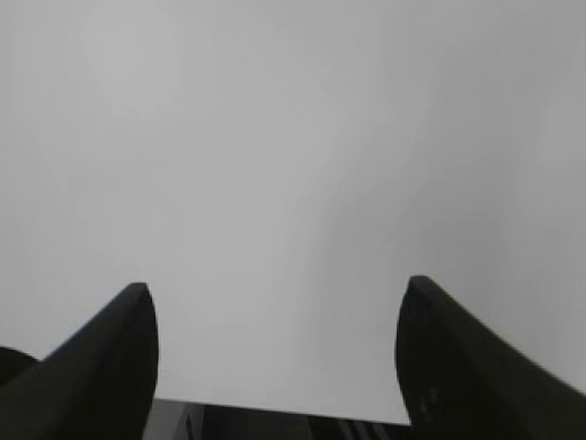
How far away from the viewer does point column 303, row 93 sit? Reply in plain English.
From where the picture was taken, point column 303, row 93 is about 0.301 m away.
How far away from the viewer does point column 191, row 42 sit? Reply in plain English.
From where the picture was taken, point column 191, row 42 is about 0.293 m away.
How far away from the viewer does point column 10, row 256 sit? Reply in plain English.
From where the picture was taken, point column 10, row 256 is about 0.319 m away.
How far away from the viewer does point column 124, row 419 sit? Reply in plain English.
From where the picture was taken, point column 124, row 419 is about 0.099 m away.
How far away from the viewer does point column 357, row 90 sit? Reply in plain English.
From where the picture was taken, point column 357, row 90 is about 0.301 m away.
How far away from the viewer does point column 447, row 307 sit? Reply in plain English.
From where the picture was taken, point column 447, row 307 is about 0.105 m away.
